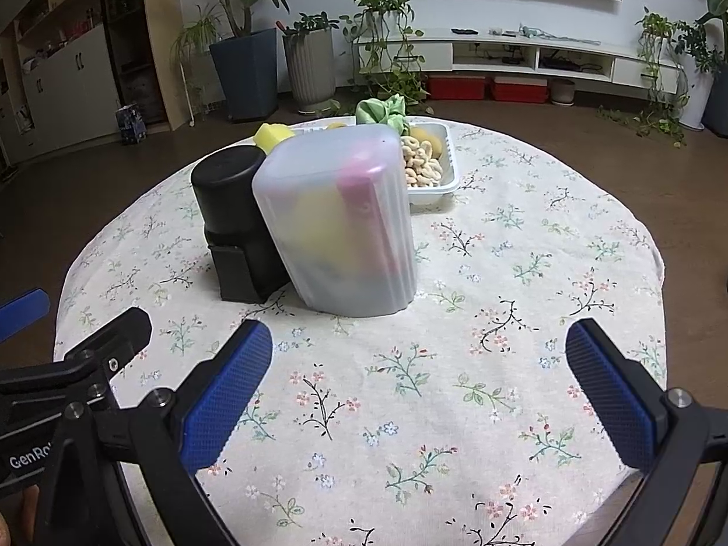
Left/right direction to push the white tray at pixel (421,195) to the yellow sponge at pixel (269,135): left.
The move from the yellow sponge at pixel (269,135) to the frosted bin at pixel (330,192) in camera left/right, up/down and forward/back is 0.13 m right, 0.09 m down and 0.20 m back.
